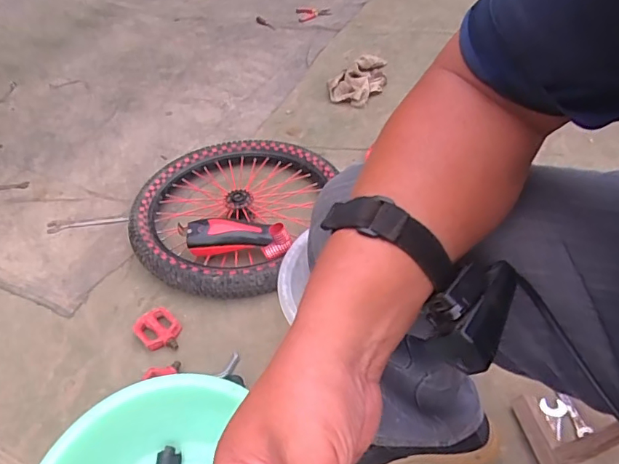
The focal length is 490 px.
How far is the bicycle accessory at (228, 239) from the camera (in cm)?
100.7
